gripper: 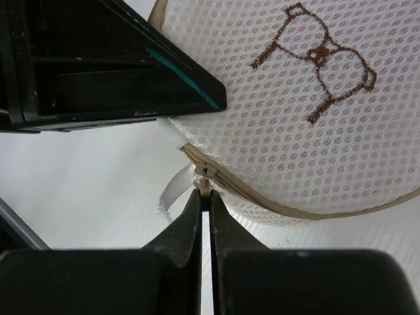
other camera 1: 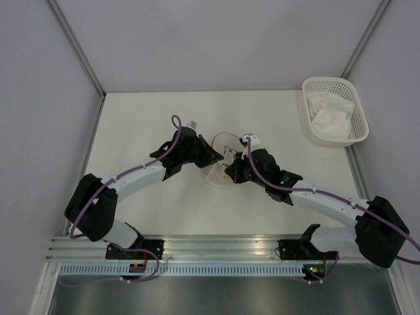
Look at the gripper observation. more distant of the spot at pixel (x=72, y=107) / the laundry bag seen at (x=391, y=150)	laundry bag seen at (x=391, y=150)
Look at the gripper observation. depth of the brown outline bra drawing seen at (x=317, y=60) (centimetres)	15.9
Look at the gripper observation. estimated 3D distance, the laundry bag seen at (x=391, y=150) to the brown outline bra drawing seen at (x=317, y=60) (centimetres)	6.3
